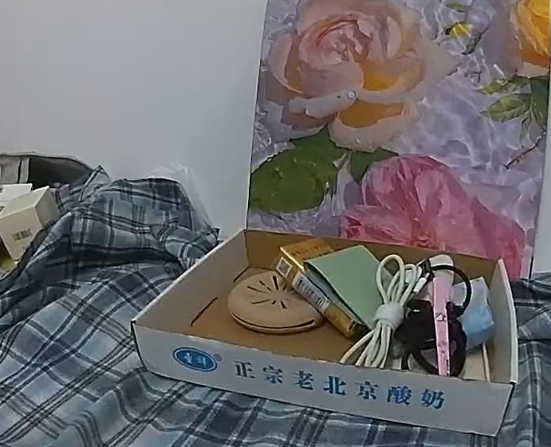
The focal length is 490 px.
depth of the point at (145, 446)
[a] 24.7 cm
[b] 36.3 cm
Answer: a
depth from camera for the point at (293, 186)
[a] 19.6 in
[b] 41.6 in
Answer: a
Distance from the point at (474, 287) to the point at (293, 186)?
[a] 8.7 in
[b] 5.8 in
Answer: a
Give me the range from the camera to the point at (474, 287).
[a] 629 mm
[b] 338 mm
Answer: b
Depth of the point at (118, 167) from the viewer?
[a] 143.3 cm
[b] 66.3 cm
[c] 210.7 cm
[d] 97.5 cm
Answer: b
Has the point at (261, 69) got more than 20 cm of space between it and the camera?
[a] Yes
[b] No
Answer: a
